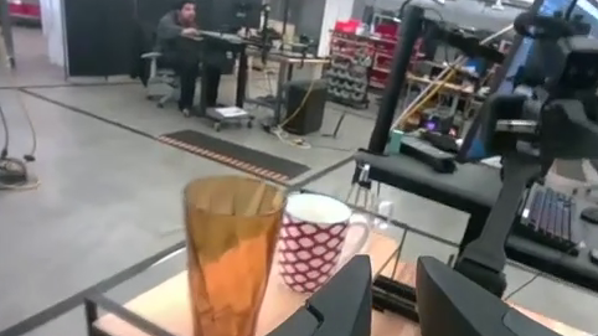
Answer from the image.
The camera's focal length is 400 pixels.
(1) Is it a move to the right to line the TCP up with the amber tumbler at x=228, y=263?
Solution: No.
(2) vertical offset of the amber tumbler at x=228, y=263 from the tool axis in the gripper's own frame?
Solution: Down: 10.9 centimeters.
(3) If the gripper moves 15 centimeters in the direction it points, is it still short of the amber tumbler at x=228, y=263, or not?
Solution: Yes.
